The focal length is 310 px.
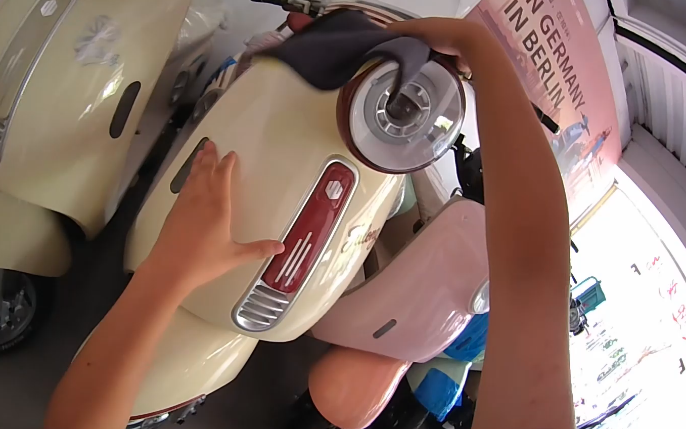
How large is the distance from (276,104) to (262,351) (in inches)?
32.53

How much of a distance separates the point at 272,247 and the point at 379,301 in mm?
494

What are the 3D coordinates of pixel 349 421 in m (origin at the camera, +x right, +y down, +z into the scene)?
(0.040, 0.543, 0.692)

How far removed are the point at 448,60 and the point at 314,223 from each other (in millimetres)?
273

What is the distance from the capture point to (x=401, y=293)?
764 millimetres

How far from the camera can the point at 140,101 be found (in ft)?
1.213

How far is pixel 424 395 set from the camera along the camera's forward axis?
39.87 inches

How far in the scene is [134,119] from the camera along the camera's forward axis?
1.240 ft

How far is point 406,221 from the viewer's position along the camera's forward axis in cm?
142.6

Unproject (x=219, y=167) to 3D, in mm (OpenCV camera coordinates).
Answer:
(-141, -54, 336)

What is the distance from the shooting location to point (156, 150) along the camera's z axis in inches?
37.60

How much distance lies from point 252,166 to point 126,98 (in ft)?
0.717

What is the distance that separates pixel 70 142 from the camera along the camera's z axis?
0.307m

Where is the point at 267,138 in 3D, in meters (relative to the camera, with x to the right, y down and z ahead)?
(-0.112, -0.116, 0.452)

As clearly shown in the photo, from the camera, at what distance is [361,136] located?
0.518 m

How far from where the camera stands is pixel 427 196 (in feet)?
4.716
